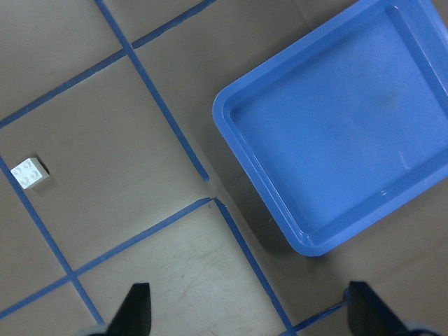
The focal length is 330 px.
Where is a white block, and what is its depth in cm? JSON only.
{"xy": [30, 171], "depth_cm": 45.4}
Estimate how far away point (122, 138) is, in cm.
45.8
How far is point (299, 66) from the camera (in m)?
0.462
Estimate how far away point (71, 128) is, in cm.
45.3
